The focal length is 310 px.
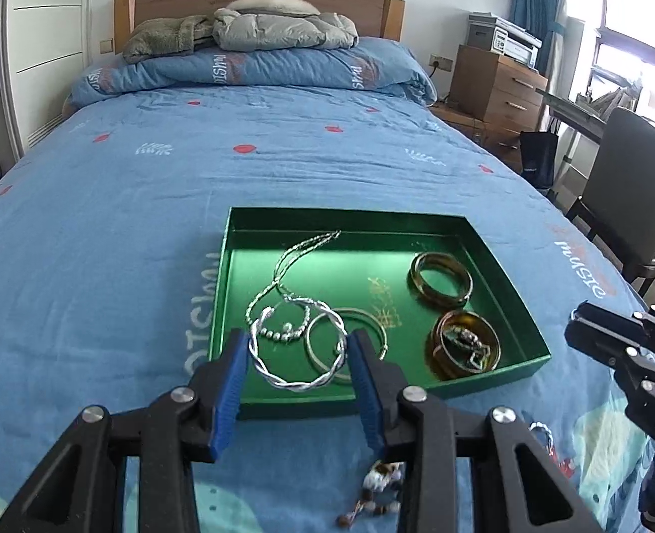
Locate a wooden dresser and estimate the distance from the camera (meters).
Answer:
[495, 85], 1.319 meters

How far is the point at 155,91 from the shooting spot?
0.878m

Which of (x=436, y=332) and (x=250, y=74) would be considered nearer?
(x=436, y=332)

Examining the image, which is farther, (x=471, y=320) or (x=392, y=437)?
(x=471, y=320)

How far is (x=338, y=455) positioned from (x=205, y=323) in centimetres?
15.2

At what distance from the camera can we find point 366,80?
1.097 m

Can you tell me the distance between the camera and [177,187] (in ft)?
1.309

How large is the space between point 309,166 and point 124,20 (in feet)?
5.031

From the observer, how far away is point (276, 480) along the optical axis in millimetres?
169

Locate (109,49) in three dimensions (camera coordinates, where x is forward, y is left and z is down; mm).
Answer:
(1064, 1173, -1200)

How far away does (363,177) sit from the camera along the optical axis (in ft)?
1.643

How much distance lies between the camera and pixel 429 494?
1.72 inches

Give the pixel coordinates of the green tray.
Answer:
[223, 297]

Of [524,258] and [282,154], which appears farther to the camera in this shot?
[282,154]

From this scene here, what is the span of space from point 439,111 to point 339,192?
52.13 inches

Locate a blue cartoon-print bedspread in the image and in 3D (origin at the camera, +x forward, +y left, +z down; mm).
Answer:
(77, 243), at (288, 307, -26)

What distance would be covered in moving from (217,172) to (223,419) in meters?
0.442

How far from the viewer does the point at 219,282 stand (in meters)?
0.243

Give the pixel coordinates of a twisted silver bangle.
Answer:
(296, 386)

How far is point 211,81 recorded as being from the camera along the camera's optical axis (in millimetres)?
942

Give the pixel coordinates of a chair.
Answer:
[630, 187]

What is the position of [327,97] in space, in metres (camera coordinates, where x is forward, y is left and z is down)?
(0.931, -0.011, -0.564)
